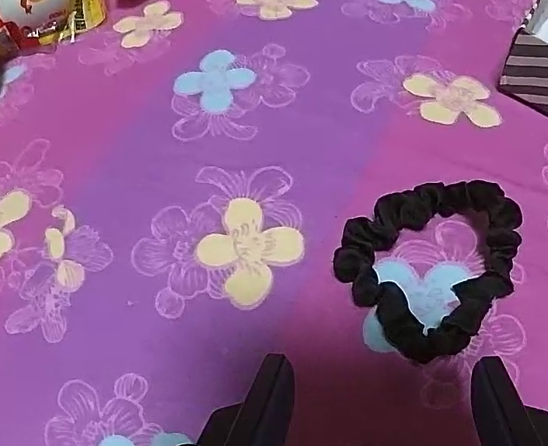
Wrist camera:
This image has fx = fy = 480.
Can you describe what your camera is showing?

A black scrunchie lies on a pink and purple flowered cloth, with two dark gripper fingers at the bottom and parts of other items at the top edges.

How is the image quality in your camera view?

Fairly clear, slightly soft

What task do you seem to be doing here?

Probably picking up a hair tie

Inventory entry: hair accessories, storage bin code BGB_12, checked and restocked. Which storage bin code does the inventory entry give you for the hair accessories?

The storage bin code is BGB_12.

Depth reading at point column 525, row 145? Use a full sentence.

From the lens, point column 525, row 145 is about 19 centimetres away.

